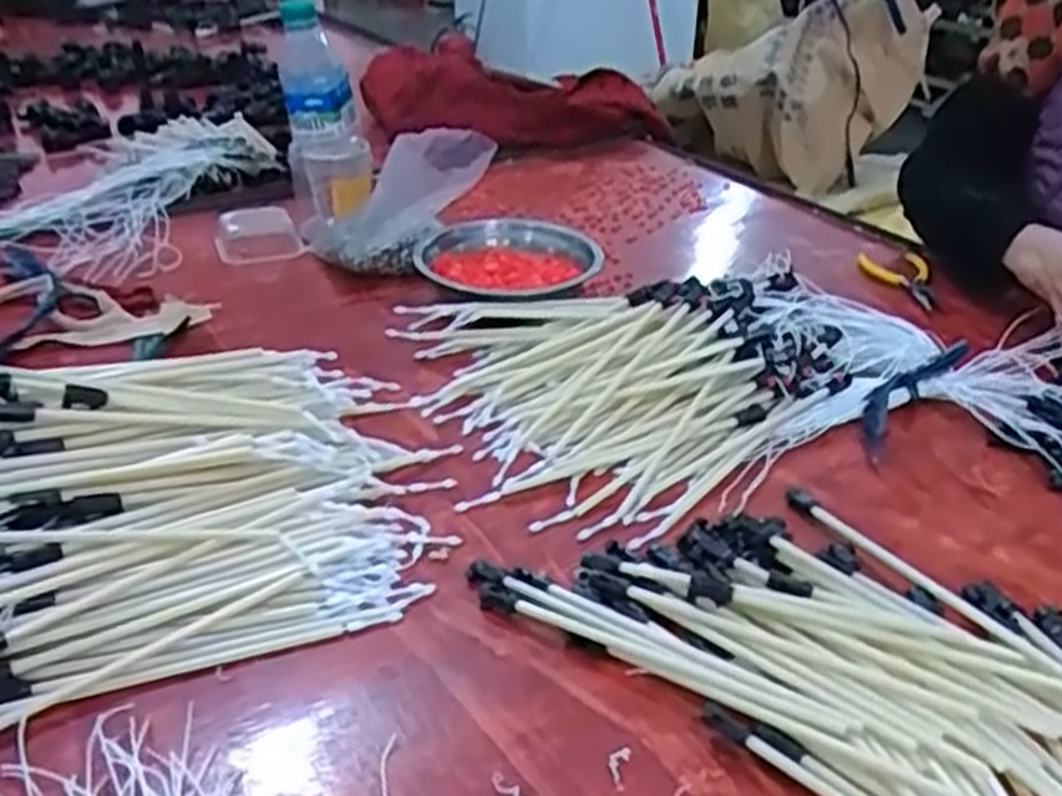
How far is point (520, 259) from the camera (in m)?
0.861
